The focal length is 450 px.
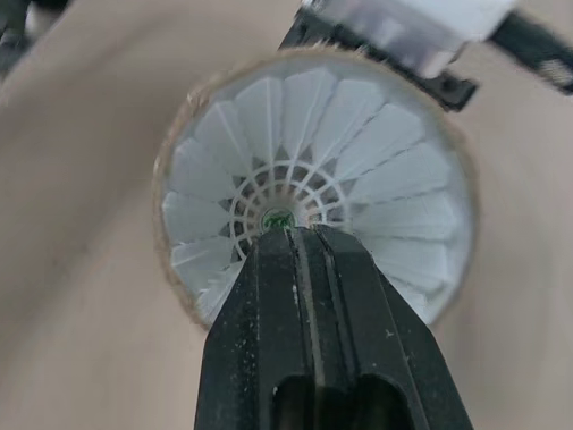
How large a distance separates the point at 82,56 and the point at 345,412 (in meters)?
0.242

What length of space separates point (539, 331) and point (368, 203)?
8.04 inches

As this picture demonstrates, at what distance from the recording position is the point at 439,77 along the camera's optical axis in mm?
130

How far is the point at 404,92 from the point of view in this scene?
0.336 feet

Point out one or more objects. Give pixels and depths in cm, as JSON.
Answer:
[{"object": "white shuttlecock", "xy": [376, 162], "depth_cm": 11.2}]

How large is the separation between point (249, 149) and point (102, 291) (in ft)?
0.395

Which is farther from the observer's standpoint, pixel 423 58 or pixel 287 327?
pixel 423 58

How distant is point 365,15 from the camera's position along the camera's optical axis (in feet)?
0.410

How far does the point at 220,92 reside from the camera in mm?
101

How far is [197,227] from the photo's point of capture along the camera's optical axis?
0.362 feet

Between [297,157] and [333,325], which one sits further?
[297,157]

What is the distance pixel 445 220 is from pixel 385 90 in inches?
1.34

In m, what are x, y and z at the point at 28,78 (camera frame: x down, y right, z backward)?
(-0.071, -0.134, -0.220)

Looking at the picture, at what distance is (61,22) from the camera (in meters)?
0.240

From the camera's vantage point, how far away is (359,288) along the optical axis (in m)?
0.068

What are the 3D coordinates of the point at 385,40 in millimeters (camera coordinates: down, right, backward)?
(-50, 28, -127)

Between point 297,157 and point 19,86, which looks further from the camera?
point 19,86

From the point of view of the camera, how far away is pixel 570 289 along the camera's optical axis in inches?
11.08
